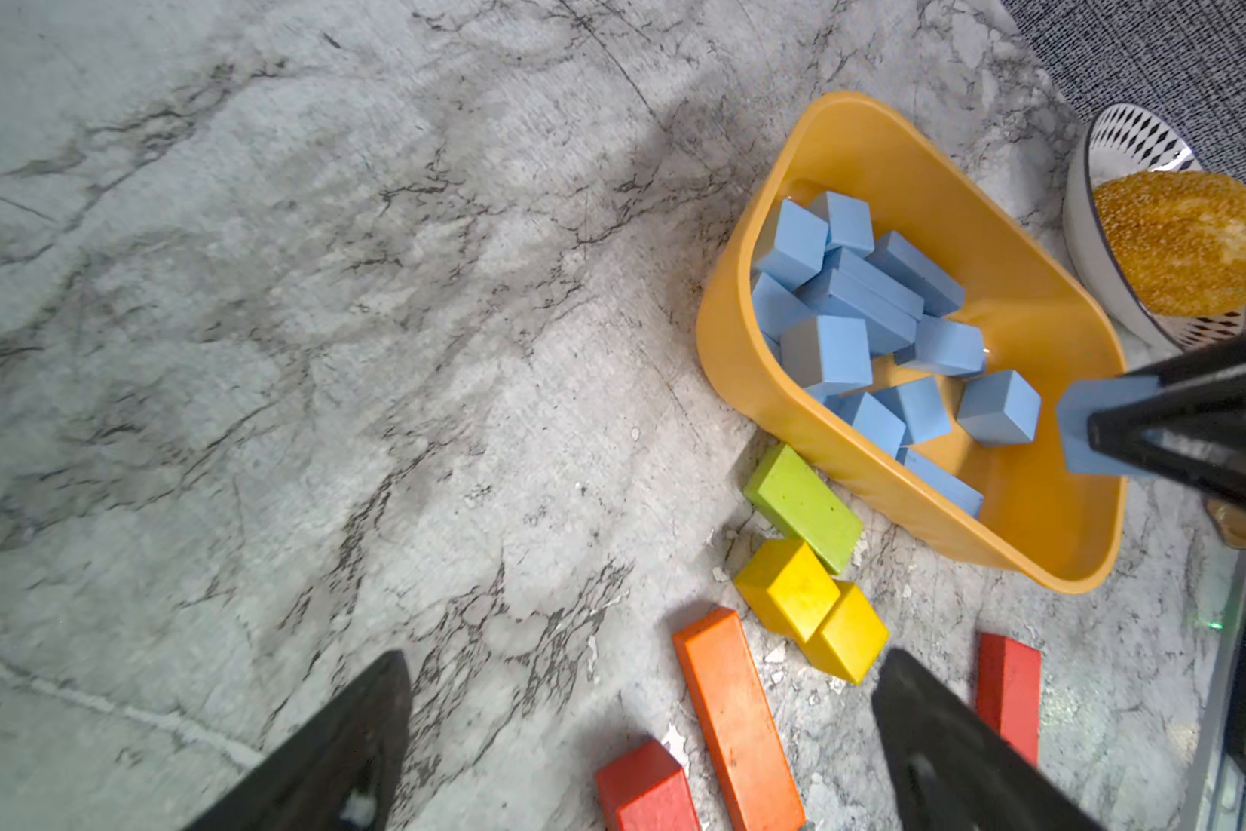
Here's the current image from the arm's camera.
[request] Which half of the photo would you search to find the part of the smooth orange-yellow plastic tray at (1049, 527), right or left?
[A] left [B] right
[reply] B
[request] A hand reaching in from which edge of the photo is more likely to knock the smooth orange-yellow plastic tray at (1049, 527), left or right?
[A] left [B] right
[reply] B
